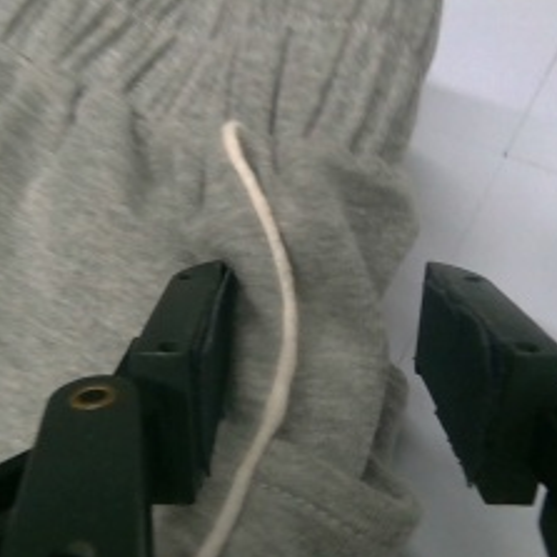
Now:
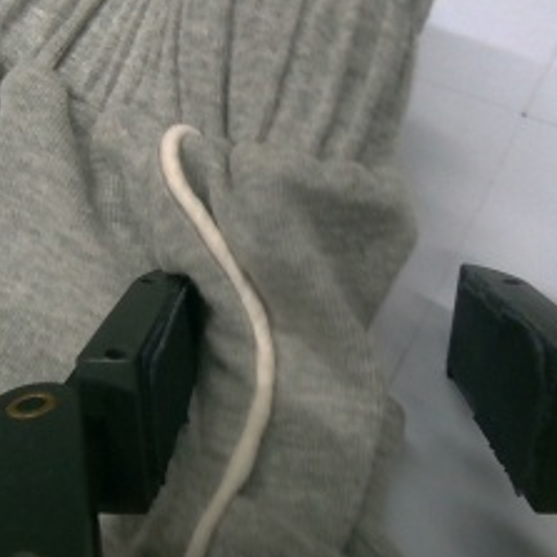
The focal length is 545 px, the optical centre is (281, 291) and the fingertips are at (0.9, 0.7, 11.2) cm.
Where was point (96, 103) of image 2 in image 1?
[154, 120]
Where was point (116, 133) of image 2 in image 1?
[171, 139]
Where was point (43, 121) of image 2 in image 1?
[111, 127]
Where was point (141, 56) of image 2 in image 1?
[198, 82]
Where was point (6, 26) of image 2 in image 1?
[87, 61]
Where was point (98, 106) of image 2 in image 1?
[156, 122]
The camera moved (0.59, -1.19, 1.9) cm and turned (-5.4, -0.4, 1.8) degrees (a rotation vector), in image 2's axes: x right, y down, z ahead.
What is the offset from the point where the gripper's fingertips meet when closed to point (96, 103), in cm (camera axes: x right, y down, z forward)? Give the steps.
In image 1: (154, 120)
Lens distortion: small
Corrected for the turn = (154, 120) rotated by (5.4, 0.4, -1.8) degrees = (147, 66)
Parallax in x = 147 - 96 = 51 px
Pixels from centre = 147 - 281 = -134 px
Depth = (focal length × move right - pixels from centre × move ahead) / parallax = (545 × 0.59 - (-134) × 1.9) / 51 = (321.55 - (-254.6)) / 51 = 576.15 / 51 = 11.3 cm
Right of the camera = (x - centre x) × depth / focal length = (96 - 281) × 11.3 / 545 = -3.8 cm
Down from the camera = (y - centre y) × depth / focal length = (103 - 291) × 11.3 / 545 = -3.9 cm
Offset = (right, down, depth) - fingertips = (-3.8, -3.9, 11.3) - (0.9, 0.7, 11.2) = (-4.7, -4.6, 0.1) cm
Between the fingers? no
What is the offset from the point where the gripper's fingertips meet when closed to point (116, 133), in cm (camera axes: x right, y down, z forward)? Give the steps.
In image 1: (171, 139)
Lens distortion: small
Corrected for the turn = (171, 139) rotated by (5.4, 0.4, -1.8) degrees = (166, 86)
Parallax in x = 166 - 116 = 50 px
Pixels from centre = 166 - 281 = -115 px
Depth = (focal length × move right - pixels from centre × move ahead) / parallax = (545 × 0.59 - (-115) × 1.9) / 50 = (321.55 - (-218.5)) / 50 = 540.05 / 50 = 10.8 cm
Right of the camera = (x - centre x) × depth / focal length = (116 - 281) × 10.8 / 545 = -3.3 cm
Down from the camera = (y - centre y) × depth / focal length = (133 - 291) × 10.8 / 545 = -3.1 cm
Offset = (right, down, depth) - fingertips = (-3.3, -3.1, 10.8) - (0.9, 0.7, 11.2) = (-4.2, -3.8, -0.4) cm
Between the fingers? no
